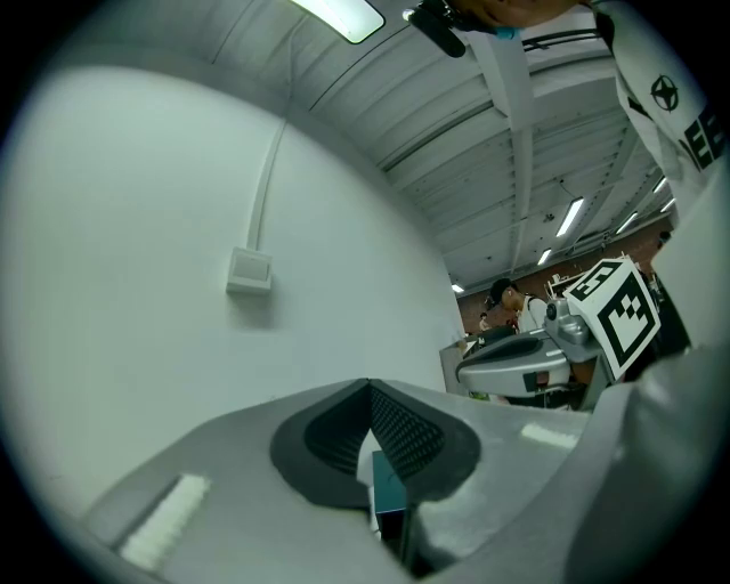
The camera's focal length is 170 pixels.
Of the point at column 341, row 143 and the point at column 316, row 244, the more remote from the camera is the point at column 341, row 143.
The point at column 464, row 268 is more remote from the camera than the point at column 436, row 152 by two hundred forty-nine centimetres.
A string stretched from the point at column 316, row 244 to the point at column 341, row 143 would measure ninety centimetres.
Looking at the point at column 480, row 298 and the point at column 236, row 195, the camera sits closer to the point at column 236, row 195.
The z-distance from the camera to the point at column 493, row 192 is one hundred fifty-nine centimetres.
